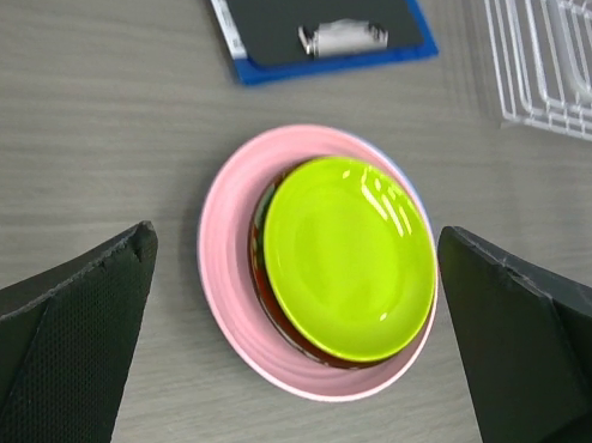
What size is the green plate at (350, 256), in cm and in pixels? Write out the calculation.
Real size ≈ 14.9 cm
Edges: (306, 163), (393, 353)
Size in the image = √((393 - 306)² + (353 - 163)²) = 209 px
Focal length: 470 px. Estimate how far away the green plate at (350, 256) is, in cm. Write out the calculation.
Distance from the camera = focal length × real size / size in the image = 470 × 14.9 / 209 = 33.5 cm
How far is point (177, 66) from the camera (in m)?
0.369
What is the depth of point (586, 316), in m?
0.076
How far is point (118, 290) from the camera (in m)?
0.118
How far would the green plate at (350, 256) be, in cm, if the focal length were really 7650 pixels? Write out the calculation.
Distance from the camera = focal length × real size / size in the image = 7650 × 14.9 / 209 = 545.4 cm
